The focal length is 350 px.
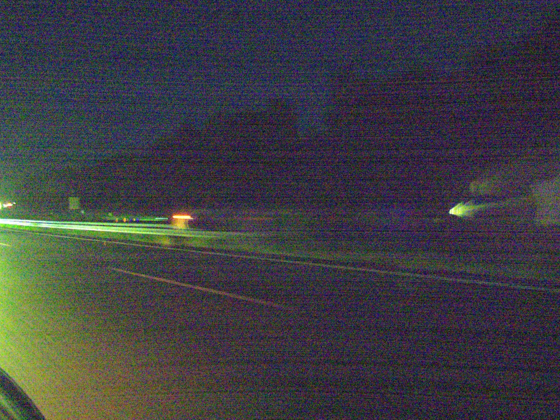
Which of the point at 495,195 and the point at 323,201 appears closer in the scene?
the point at 495,195

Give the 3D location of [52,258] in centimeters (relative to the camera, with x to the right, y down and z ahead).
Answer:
(-810, 167, 1248)

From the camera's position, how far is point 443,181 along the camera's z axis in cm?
3098

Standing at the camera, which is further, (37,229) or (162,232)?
(37,229)

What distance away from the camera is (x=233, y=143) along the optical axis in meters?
48.7

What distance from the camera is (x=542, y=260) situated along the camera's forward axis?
295 inches

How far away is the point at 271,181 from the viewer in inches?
1965

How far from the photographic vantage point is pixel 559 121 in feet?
85.3

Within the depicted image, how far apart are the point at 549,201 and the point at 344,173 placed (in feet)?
59.8

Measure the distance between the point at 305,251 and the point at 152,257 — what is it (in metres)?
5.39

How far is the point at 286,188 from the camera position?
43768 millimetres

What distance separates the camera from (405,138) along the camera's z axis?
1341 inches

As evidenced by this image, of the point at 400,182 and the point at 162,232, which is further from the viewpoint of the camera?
the point at 400,182

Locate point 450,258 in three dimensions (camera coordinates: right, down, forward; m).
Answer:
(4.34, 1.21, 8.87)

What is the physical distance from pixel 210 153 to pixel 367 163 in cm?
2680

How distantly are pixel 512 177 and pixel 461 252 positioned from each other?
83.4ft

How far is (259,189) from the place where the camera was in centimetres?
4675

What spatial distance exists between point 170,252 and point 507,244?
37.5 ft

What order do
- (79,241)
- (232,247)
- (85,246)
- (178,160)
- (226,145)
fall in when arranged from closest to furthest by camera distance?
(232,247) → (85,246) → (79,241) → (226,145) → (178,160)

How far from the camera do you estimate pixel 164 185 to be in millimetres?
62960

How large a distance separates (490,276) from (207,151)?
49.8m

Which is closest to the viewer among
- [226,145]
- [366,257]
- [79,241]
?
[366,257]

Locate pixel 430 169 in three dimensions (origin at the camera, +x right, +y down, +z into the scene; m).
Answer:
(13.63, -3.55, 31.52)
